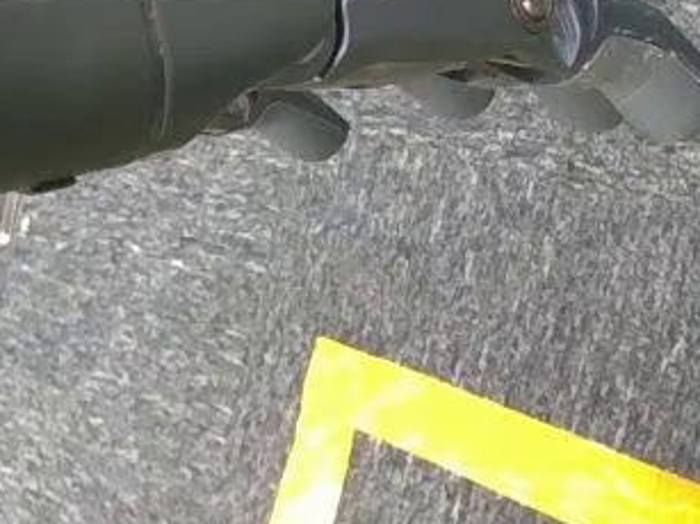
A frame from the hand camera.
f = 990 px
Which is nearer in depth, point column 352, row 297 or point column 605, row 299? point column 605, row 299
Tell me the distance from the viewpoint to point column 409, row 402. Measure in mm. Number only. 664
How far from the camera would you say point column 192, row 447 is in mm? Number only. 765
